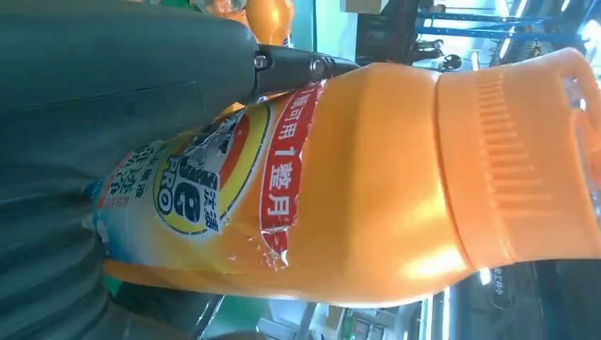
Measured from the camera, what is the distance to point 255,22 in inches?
15.57

